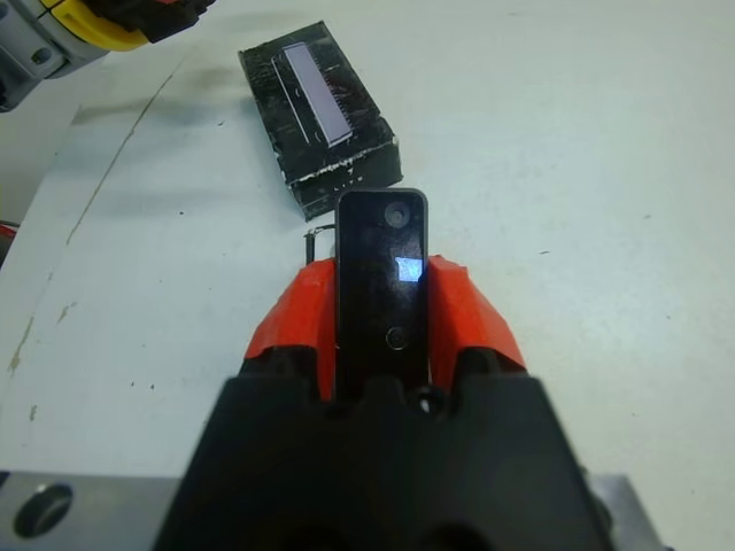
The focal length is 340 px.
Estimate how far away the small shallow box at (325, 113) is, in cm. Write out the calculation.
Real span ≈ 5.4 cm
Opposite edges: (270, 137), (368, 95)
Span in pixels = √((368 - 270)² + (137 - 95)²) = 107 px
Distance from the camera = focal length · real span / span in pixels = 340 · 5.4 / 107 = 17.2 cm
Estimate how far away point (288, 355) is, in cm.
7.4
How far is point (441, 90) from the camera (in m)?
0.21
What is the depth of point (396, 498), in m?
0.04
